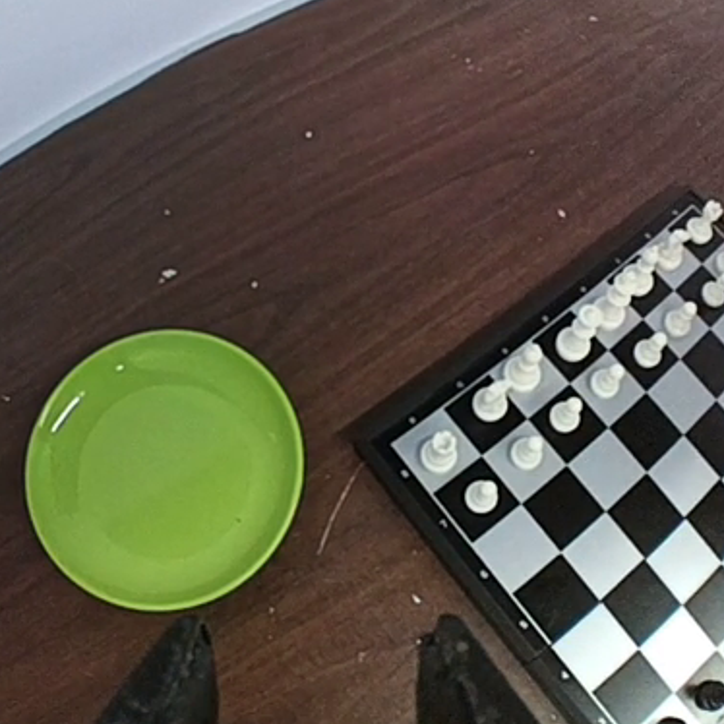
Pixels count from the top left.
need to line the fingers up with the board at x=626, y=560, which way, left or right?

right

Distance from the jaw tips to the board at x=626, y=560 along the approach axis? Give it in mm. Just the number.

142

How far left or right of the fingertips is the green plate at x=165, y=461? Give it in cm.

left by 8.0

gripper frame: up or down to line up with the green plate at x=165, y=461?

down

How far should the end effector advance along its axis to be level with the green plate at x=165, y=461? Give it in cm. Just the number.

20.8

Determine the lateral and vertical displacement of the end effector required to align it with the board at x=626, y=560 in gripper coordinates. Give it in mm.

right by 153; down by 141

